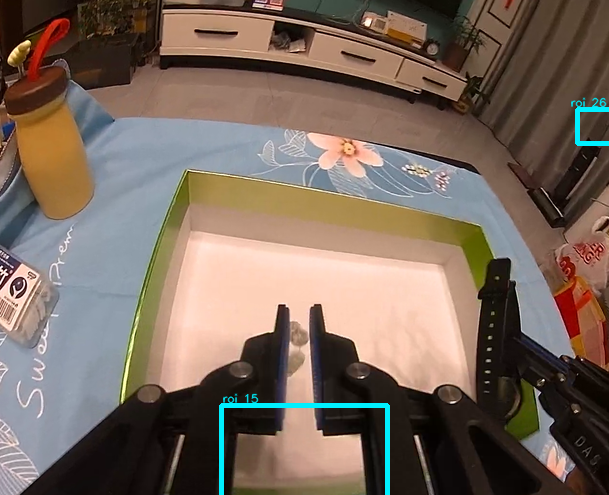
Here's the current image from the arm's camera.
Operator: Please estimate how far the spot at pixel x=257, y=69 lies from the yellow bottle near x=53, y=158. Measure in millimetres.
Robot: 1631mm
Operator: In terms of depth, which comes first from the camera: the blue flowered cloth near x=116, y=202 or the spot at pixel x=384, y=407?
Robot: The spot at pixel x=384, y=407
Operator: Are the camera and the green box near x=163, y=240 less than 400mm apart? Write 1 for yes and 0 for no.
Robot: 1
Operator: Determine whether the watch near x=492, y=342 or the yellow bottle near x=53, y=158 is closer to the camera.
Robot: The watch
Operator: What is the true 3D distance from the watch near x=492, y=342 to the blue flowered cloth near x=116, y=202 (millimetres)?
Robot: 328mm
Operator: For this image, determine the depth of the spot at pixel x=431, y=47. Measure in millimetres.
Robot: 1593mm
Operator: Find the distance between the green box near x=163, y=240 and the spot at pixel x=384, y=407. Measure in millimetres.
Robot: 157mm
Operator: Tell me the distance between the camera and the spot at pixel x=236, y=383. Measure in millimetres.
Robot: 67mm
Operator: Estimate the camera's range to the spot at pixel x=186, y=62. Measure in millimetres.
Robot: 1342mm
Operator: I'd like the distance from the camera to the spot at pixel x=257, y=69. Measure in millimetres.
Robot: 1491mm
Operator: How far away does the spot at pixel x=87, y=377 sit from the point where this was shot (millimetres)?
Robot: 157mm
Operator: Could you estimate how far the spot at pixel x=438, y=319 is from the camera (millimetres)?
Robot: 268mm
